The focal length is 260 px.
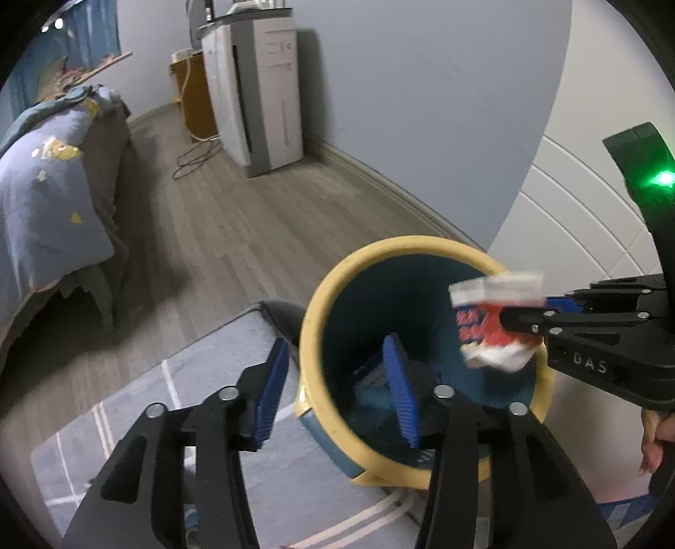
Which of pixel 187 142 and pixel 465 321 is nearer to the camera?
pixel 465 321

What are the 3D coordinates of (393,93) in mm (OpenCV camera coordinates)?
(135, -447, 502)

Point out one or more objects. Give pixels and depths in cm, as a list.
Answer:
- grey rug (203,380): 21.6 cm
- white appliance (257,97): 63.9 cm

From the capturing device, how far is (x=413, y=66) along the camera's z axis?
411mm

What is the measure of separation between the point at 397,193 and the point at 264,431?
2.302 ft

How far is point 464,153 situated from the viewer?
45.2 cm

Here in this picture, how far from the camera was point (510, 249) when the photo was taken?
12.93 inches

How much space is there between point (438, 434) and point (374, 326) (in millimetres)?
318

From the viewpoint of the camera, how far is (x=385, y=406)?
0.346 m

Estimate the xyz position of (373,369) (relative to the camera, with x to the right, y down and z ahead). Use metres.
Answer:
(0.057, 0.148, 0.403)

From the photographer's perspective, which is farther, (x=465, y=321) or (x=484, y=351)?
(x=465, y=321)

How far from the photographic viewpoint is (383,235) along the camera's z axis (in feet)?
2.184

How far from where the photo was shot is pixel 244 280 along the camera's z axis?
1.891ft

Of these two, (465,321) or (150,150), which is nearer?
(465,321)

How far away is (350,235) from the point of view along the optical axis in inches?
26.17

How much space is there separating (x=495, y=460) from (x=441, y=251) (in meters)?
0.254

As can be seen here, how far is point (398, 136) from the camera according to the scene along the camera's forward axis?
0.576 m

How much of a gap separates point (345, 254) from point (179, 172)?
873mm
